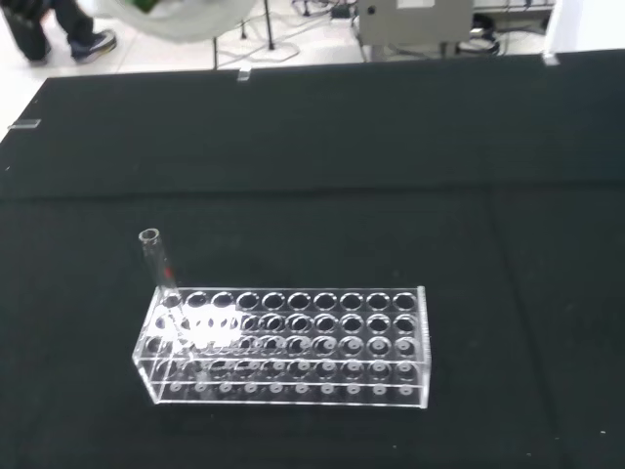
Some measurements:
**Question:** Give the depth of the spot at x=326, y=56 relative to the camera. Report lengths in centimetres.
**Answer:** 248.1

**Question:** What is the distance between the camera and the spot at x=205, y=105? Report lengths in centimetres.
**Answer:** 94.0

**Question:** Does the gap between the lens and the spot at x=472, y=424 exceed 100 centimeters?
**Answer:** nope

